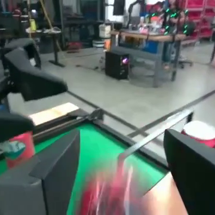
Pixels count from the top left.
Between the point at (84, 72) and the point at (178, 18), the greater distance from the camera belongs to the point at (84, 72).
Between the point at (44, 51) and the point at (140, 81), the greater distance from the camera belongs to the point at (44, 51).
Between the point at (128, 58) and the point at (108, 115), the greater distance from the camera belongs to the point at (128, 58).
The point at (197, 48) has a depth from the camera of 560 centimeters.
